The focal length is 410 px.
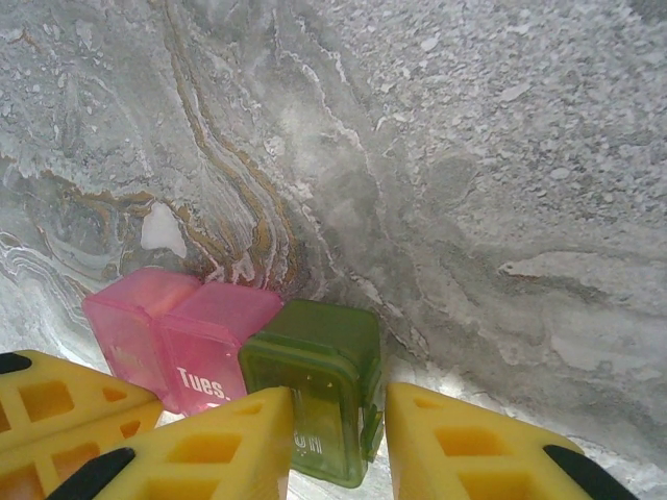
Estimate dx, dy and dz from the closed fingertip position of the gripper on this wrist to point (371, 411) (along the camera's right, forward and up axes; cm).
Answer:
(0.8, 0.2, -0.3)

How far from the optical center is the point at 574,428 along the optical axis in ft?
0.31

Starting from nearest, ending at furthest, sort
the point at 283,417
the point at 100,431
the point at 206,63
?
1. the point at 283,417
2. the point at 100,431
3. the point at 206,63

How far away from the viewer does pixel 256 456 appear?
6.2 centimetres

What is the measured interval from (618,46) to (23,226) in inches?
8.49

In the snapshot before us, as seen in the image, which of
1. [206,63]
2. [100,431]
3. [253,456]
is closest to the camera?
[253,456]

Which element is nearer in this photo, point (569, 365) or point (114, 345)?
point (569, 365)

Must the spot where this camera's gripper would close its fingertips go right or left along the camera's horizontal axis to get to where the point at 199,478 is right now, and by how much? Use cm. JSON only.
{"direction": "left", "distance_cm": 2.1}

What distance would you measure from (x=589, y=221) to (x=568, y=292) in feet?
0.05

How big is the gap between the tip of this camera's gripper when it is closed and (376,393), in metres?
0.01

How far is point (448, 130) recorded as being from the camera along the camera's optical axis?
0.317 feet

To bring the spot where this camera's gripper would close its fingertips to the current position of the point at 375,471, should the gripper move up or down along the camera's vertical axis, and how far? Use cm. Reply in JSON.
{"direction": "down", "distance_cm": 2.9}

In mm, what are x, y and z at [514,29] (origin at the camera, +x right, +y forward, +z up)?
(39, 88, 48)

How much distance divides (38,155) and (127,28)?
69 millimetres

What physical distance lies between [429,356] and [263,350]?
0.144 feet

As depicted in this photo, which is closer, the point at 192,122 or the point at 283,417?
the point at 283,417

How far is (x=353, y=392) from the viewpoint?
0.09 m

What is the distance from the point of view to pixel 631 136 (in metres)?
0.08

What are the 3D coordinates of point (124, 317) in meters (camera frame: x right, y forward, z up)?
(-0.058, 0.111, -0.018)

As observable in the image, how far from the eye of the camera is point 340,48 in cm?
10.5

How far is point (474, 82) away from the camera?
9.3cm

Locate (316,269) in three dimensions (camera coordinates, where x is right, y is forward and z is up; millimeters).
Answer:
(-5, 117, -5)

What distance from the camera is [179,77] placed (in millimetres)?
128

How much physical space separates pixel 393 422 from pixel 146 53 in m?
0.13

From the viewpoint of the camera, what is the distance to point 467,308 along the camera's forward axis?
100 millimetres
